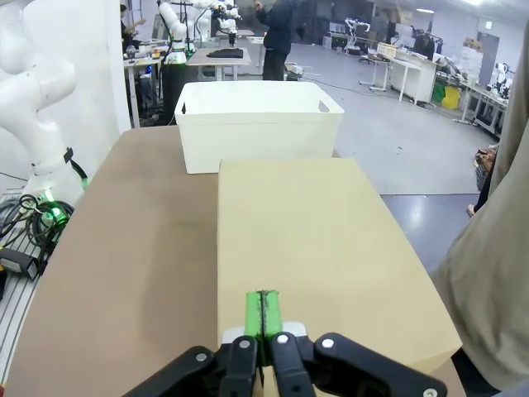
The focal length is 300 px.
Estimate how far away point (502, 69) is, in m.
3.659
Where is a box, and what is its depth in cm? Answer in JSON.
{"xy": [265, 120], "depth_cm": 58.3}
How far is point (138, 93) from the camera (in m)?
3.504
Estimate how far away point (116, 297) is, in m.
0.384
